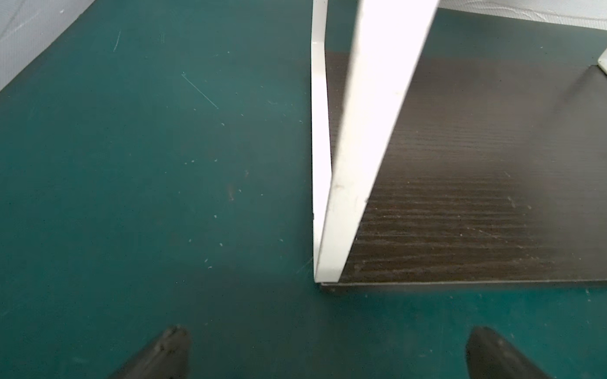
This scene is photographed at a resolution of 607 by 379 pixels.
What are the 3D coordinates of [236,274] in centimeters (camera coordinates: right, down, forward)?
(-3.5, 4.2, 16.0)

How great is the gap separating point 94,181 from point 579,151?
335mm

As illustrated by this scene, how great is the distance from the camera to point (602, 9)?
318 mm

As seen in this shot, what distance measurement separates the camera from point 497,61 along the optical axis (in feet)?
0.87

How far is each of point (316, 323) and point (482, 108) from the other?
0.663ft

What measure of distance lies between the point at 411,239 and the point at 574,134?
170mm

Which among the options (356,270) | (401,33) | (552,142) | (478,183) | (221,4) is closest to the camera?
(401,33)

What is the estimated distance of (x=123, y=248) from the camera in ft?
0.56

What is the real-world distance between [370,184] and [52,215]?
0.19m

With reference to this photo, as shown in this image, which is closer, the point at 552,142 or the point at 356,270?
the point at 356,270

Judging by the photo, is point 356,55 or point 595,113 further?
point 595,113

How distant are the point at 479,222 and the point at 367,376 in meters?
0.10

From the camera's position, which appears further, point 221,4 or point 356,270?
point 221,4

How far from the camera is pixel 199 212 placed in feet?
0.59

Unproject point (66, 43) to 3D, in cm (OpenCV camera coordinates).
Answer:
(-20.9, -12.3, 27.6)

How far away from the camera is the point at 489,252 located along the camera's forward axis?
0.16m

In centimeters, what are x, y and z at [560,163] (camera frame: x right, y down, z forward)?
(18.5, -1.8, 19.4)

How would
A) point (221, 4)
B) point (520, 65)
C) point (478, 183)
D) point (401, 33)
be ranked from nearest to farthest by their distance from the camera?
point (401, 33)
point (478, 183)
point (520, 65)
point (221, 4)

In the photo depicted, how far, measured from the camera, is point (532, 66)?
0.26 m

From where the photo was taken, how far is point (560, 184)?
18.3cm

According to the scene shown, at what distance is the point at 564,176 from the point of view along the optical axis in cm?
18.7

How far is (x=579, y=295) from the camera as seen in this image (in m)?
0.15

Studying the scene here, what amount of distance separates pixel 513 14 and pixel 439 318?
1.245ft
